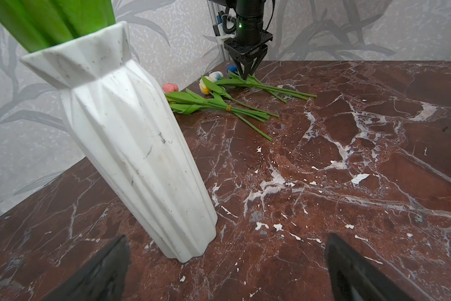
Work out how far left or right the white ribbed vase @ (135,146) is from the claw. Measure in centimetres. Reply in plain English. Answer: The lateral shift required before the jaws line up with the white ribbed vase @ (135,146) is 7.2 cm to the left.
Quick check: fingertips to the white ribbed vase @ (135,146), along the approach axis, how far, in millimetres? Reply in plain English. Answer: In the pointing direction, the distance still to close between the jaws and the white ribbed vase @ (135,146) is 77 mm.
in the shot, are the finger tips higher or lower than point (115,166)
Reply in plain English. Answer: In the shot, the finger tips appear lower than point (115,166).
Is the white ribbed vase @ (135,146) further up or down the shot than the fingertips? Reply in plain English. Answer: In the shot, the white ribbed vase @ (135,146) appears further up.
